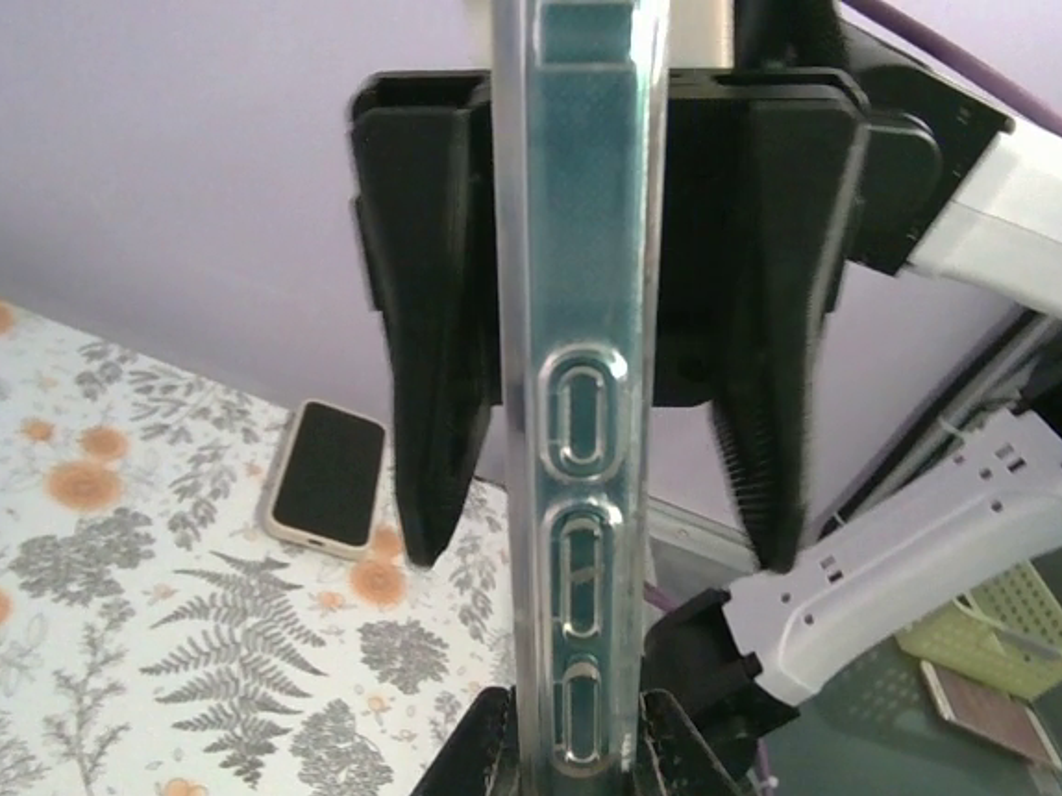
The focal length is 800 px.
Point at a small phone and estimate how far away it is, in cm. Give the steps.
Position in the image: (317, 513)
Endpoints: (281, 465), (376, 492)
Apparent size = sqrt((376 - 281)**2 + (492 - 465)**2) = 99 px
Physical size ~ 7.1 cm
Distance = focal length * physical size / apparent size = 800 * 7.1 / 99 = 57.4 cm
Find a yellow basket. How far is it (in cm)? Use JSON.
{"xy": [1003, 637], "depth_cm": 79.5}
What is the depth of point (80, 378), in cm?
56.6
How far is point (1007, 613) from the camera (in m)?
0.929
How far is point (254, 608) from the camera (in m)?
0.499
